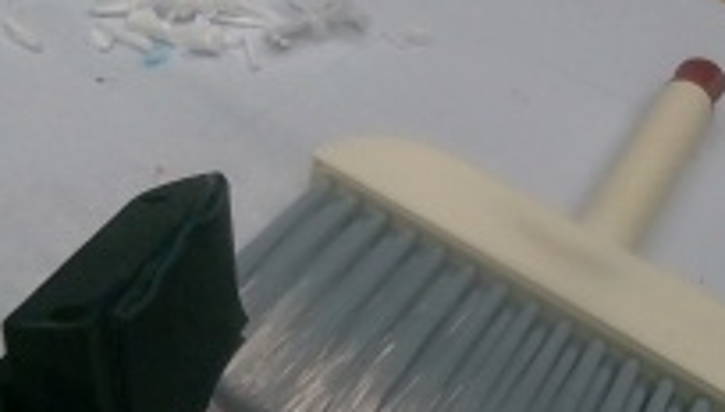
Q: How much distance separates the camera from the point at (x=613, y=335), in centimetres? Roughly is fine.
A: 19 cm
Q: What is the range offset of the point at (x=673, y=30) behind the point at (x=40, y=72), in centimetres? Roughly is fine.
A: 12 cm
Q: Looking at this photo, would you say the point at (x=364, y=225) is nearer to the camera than the point at (x=83, y=30)? Answer yes or no.
A: yes
Q: I want to know how far the point at (x=250, y=172) is from the camera. Give it in centimetres. Roughly is fine.
A: 25 cm
Q: I need the actual distance from the point at (x=83, y=30) to the point at (x=449, y=367), not the on-screen one. Give it in centimetres. Roughly is fine.
A: 19 cm
